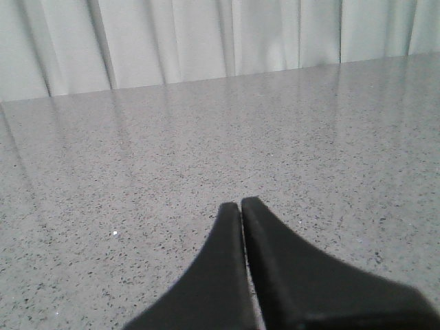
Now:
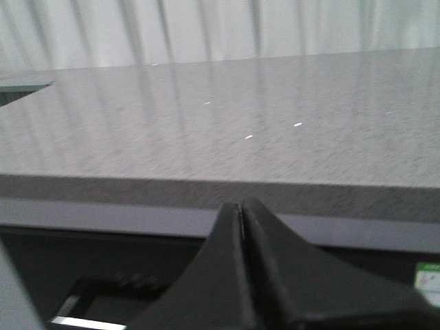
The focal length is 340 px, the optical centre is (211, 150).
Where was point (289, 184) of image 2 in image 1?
out of view
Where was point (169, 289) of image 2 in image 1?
on the gripper
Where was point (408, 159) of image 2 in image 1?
hidden
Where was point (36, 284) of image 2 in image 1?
out of view
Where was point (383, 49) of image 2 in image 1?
[249, 72]
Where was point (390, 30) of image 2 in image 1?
[253, 52]
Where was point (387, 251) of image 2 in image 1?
out of view
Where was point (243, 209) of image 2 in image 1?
on the gripper
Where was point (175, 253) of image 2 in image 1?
out of view
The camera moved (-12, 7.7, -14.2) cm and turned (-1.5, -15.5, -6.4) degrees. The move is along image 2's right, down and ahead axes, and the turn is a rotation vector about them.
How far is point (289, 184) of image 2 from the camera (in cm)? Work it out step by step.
Same point in image 1: out of view, so can't triangulate
Estimated depth: about 33.2 cm
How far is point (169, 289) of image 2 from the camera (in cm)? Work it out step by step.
Same point in image 1: it moves with the camera, so can't triangulate
Estimated depth: about 6.3 cm
